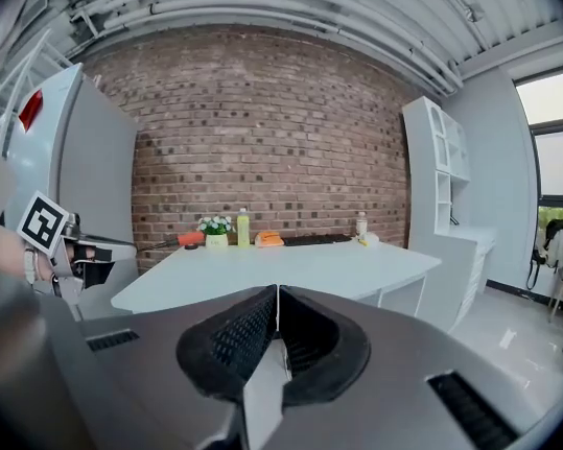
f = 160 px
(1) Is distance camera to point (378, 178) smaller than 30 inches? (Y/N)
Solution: N
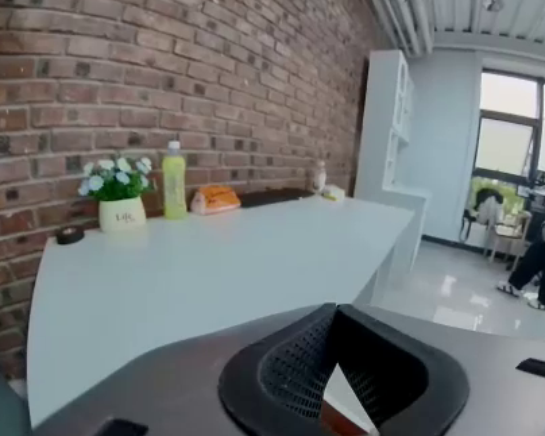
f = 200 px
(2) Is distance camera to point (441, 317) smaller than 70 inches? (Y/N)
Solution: Y
